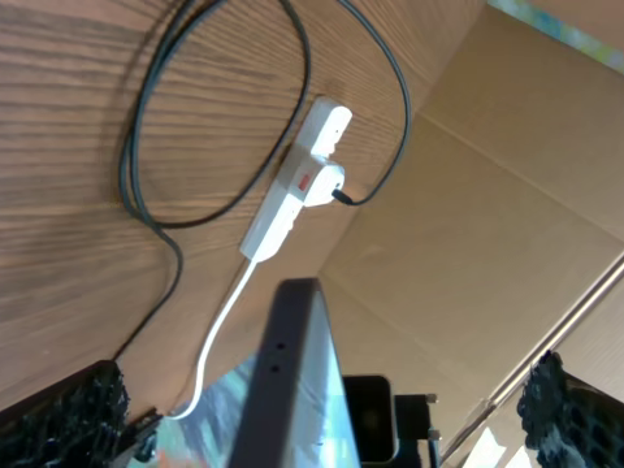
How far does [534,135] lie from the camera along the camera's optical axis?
701 mm

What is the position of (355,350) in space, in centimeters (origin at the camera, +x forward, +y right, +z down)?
(90.5, 9.5, 25.0)

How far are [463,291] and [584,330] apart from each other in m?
0.21

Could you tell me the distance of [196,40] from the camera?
26.8cm

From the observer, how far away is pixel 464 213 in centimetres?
77.0

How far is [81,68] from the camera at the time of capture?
0.720 ft

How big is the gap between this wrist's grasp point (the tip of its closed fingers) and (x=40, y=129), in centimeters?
21.0

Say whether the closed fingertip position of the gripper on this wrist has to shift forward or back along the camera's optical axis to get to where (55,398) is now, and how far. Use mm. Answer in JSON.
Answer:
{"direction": "back", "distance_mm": 20}

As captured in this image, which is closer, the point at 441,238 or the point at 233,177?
the point at 233,177

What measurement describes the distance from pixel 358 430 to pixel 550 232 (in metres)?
0.64

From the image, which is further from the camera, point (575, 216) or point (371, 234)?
point (371, 234)

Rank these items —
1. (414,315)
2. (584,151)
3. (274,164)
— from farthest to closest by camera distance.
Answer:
(414,315)
(584,151)
(274,164)

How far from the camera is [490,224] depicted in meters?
0.75

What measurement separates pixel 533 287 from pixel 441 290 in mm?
163

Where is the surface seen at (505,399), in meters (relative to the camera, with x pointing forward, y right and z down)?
(0.781, 0.368, 0.315)

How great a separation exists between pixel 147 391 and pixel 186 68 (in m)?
0.43

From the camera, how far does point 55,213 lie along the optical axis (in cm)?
26.3

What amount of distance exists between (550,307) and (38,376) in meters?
0.74

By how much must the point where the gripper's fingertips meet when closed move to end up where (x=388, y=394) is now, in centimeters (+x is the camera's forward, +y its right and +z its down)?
(12.3, 3.6, 5.0)

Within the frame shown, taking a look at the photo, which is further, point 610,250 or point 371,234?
point 371,234

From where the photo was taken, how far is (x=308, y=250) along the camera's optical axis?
2.462 feet

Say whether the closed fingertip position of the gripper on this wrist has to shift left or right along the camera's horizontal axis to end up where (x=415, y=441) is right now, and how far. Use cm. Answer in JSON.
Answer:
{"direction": "right", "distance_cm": 5.1}

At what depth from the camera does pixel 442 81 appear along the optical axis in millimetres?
754

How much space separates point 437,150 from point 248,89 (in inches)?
20.56

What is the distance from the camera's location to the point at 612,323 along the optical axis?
2.247ft

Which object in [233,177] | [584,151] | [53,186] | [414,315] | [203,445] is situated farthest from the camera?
[203,445]

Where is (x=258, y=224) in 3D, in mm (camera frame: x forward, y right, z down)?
(492, -61, -11)
